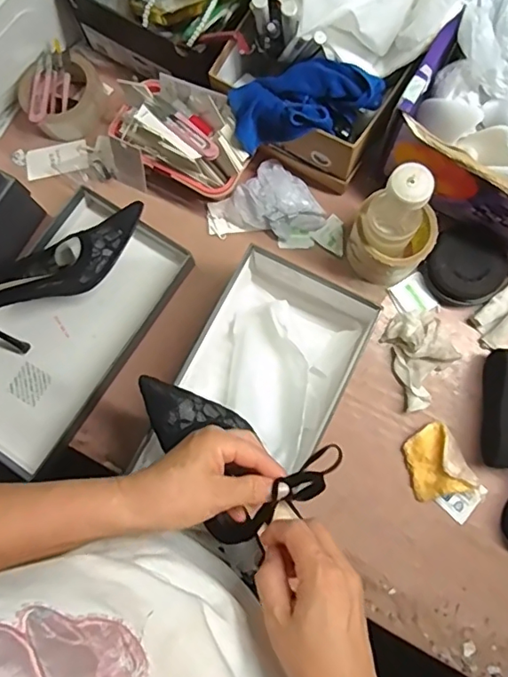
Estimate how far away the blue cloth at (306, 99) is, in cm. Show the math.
Edge pixels: (233, 116), (384, 83)
Physical span ≈ 16.7 cm
Apparent span = √((384 - 233)² + (116 - 83)²) = 155 px
Focal length ≈ 530 px
Depth = focal length · physical span / apparent span = 530 · 16.7 / 155 = 57.1 cm
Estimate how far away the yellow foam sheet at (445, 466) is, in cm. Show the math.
Edge pixels: (428, 423), (451, 494)
Physical span ≈ 8.2 cm
Apparent span = √((451 - 428)² + (494 - 423)²) = 75 px
Depth = focal length · physical span / apparent span = 530 · 8.2 / 75 = 57.9 cm
